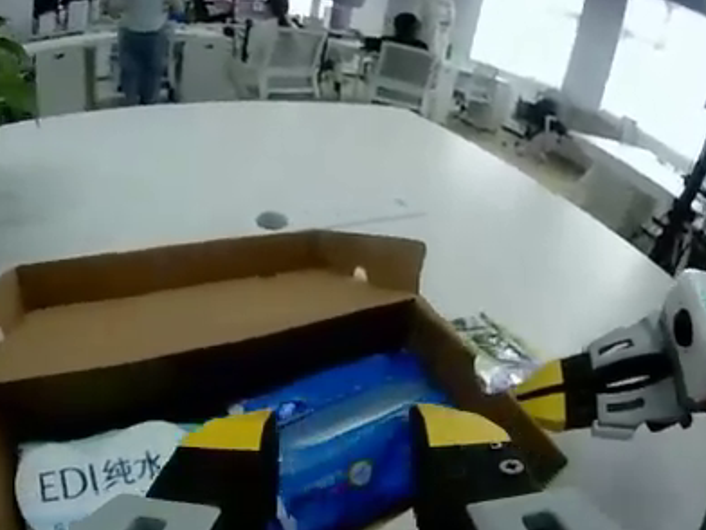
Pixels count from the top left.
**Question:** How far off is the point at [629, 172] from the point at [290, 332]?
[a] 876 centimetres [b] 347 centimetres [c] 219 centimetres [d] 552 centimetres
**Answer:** [c] 219 centimetres

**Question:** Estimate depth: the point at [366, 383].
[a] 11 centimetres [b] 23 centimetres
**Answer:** [b] 23 centimetres

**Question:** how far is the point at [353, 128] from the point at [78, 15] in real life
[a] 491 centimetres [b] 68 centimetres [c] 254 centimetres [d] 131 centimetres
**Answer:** [a] 491 centimetres

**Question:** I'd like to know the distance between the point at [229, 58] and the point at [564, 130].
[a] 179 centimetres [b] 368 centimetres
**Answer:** [b] 368 centimetres

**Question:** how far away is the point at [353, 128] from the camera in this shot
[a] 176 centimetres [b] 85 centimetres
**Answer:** [b] 85 centimetres

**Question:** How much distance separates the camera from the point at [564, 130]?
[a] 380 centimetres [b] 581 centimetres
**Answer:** [a] 380 centimetres

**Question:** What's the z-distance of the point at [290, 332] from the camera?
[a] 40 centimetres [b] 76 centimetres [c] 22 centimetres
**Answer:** [c] 22 centimetres

